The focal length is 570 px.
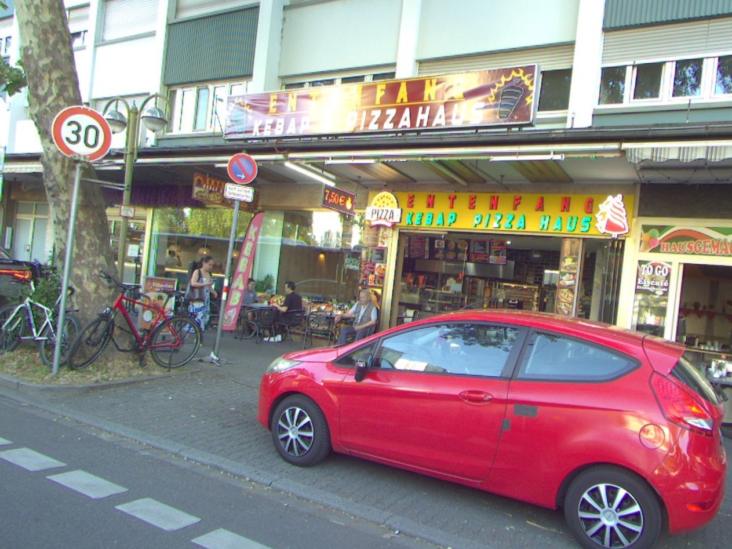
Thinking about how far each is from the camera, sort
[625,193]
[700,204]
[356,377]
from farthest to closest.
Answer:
[625,193] → [700,204] → [356,377]

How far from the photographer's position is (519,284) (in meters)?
15.5

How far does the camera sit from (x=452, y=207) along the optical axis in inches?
415

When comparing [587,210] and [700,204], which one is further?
[587,210]

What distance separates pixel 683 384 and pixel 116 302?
6.30 m

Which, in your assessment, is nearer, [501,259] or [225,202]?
[225,202]

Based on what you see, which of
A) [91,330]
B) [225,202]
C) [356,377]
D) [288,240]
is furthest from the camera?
[288,240]

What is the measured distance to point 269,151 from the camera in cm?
1056

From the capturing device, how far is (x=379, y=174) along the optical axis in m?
10.9

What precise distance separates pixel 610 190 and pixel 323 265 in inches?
297

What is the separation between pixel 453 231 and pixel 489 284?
5770mm

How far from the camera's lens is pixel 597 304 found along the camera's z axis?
41.1ft

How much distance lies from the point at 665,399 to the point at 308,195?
984 centimetres

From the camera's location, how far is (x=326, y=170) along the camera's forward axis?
36.2 ft

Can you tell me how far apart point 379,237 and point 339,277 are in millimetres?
4049

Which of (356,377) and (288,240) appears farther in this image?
(288,240)

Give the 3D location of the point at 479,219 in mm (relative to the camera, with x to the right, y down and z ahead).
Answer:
(2049, -947, 10243)

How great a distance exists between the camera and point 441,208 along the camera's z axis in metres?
10.7

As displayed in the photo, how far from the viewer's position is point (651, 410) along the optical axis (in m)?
3.50

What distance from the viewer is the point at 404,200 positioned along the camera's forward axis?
36.4ft

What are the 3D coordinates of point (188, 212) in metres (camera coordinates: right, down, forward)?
(-5.08, -1.70, 16.93)

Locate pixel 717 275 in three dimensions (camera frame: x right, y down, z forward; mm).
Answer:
(7525, 4, 11812)

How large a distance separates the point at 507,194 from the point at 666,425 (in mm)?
6979
